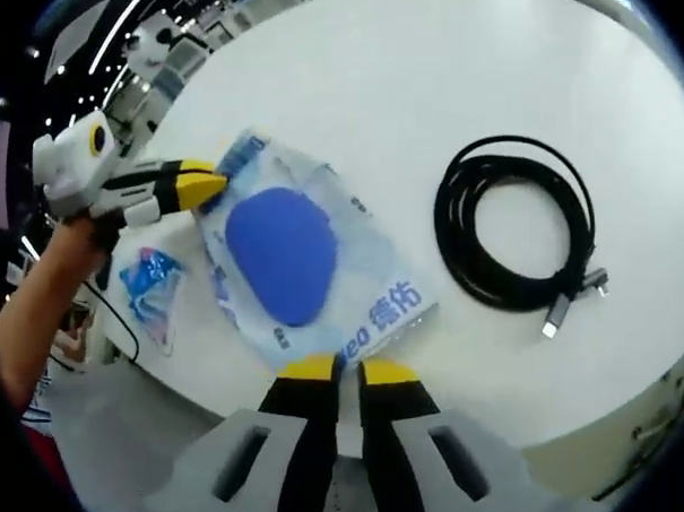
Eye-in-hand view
i need the depth for the point at (482, 92)
Reply in plain English.
About 15.1 centimeters from the camera.

i need the depth for the point at (211, 298)
Reply in plain English.
About 19.2 centimeters from the camera.

i need the depth for the point at (365, 188)
Reply in plain English.
About 16.5 centimeters from the camera.

i need the depth for the point at (308, 58)
Reply in plain English.
About 27.3 centimeters from the camera.

i need the depth for the point at (358, 153)
Reply in plain English.
About 17.6 centimeters from the camera.

